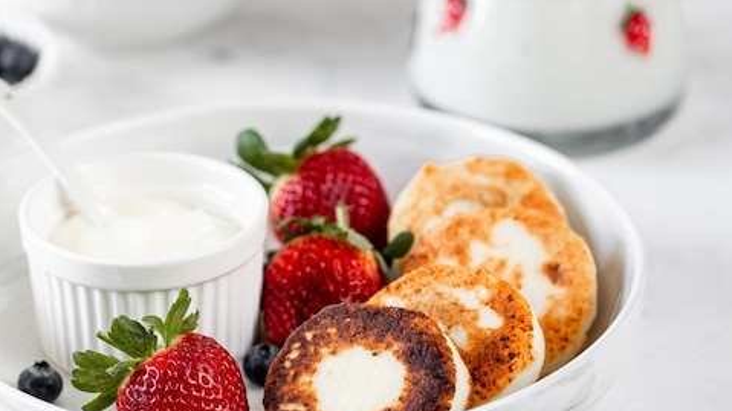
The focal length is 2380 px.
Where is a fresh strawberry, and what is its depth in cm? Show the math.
Location: (167, 376)
Endpoints: (75, 352), (249, 408)
Size in the image = sqrt((249 - 75)^2 + (408 - 352)^2) = 183 px
True size ≈ 5.2 cm
Distance from the camera = focal length * true size / size in the image = 2380 * 5.2 / 183 = 67.6 cm
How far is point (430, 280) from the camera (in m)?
0.710
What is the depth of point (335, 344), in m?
0.686
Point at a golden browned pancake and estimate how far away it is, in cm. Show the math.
Location: (362, 373)
Endpoints: (265, 388), (462, 359)
Size in the image = sqrt((462 - 265)^2 + (388 - 359)^2) = 199 px
True size ≈ 5.7 cm
Distance from the camera = focal length * true size / size in the image = 2380 * 5.7 / 199 = 68.2 cm
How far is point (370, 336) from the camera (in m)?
0.682
